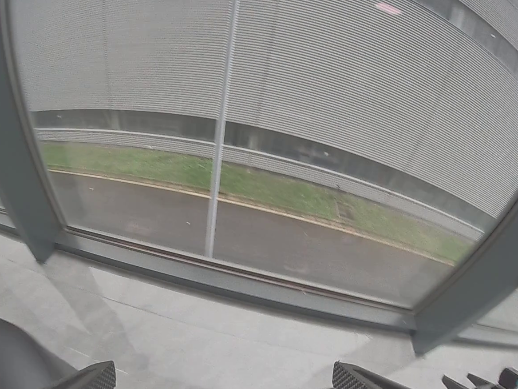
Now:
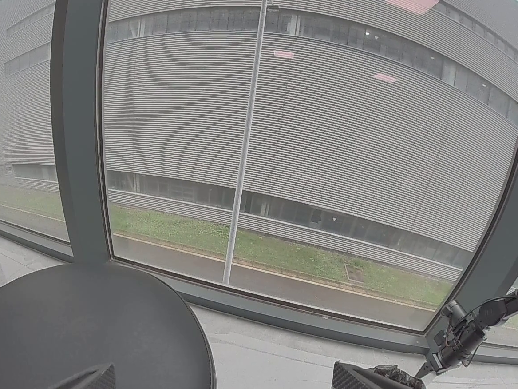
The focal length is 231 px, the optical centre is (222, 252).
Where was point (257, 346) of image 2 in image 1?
[225, 329]
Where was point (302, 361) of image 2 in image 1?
[274, 345]
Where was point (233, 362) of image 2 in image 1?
[197, 349]
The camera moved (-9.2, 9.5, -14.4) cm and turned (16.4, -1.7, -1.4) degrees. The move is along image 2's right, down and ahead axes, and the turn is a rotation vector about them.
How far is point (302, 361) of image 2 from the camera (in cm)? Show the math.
In image 1: (274, 345)
Lens distortion: too large to triangulate
Estimated depth ≈ 66.9 cm
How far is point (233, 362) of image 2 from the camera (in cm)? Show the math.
In image 1: (197, 349)
Lens distortion: too large to triangulate
Estimated depth ≈ 64.6 cm
